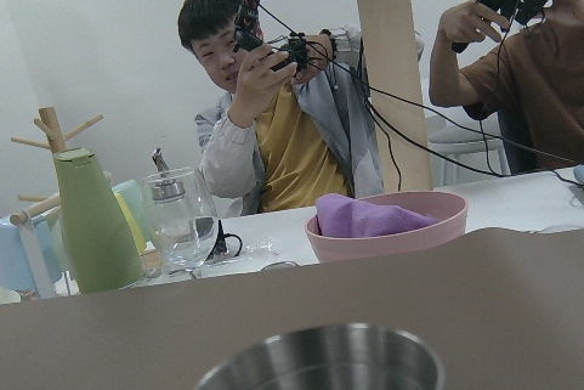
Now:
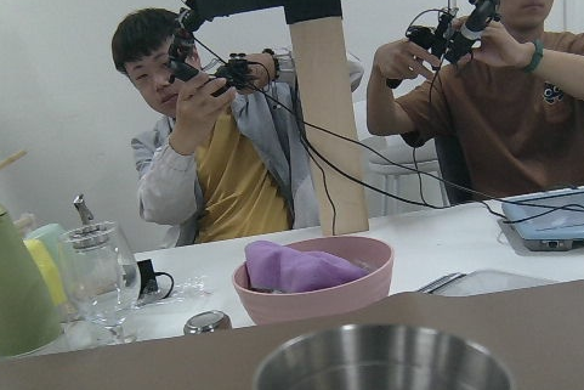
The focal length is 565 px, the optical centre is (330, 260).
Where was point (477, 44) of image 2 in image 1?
[549, 3]
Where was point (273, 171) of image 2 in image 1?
[333, 148]
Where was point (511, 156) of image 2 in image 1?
[581, 128]
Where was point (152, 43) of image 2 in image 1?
[218, 20]
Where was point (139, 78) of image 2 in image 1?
[204, 55]
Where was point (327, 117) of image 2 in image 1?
[392, 81]
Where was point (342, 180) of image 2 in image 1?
[408, 146]
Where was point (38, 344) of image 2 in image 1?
[121, 284]
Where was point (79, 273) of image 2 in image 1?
[160, 217]
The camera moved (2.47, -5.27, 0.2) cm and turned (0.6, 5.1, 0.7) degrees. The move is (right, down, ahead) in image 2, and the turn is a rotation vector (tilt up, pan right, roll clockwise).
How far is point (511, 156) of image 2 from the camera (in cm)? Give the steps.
In image 1: (581, 128)
Lens distortion: small
With the camera's turn undone = (581, 128) rotated by (-0.6, -5.1, -0.7) degrees = (521, 136)
Shift in y = 136 - 156 = -20 px
Pixels from centre = 136 - 260 = -124 px
Depth = (focal length × move down - pixels from centre × move ahead) / shift = (565 × (-5.27) - (-124) × 0.2) / (-20) = (-2977.55 - (-24.8)) / (-20) = -2952.75 / (-20) = 147.6 cm
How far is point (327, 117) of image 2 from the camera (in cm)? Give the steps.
In image 1: (392, 81)
Lens distortion: small
With the camera's turn undone = (392, 81) rotated by (-0.6, -5.1, -0.7) degrees = (339, 88)
Shift in y = 88 - 117 = -29 px
Pixels from centre = 88 - 260 = -172 px
Depth = (focal length × move down - pixels from centre × move ahead) / shift = (565 × (-5.27) - (-172) × 0.2) / (-29) = (-2977.55 - (-34.4)) / (-29) = -2943.15 / (-29) = 101.5 cm
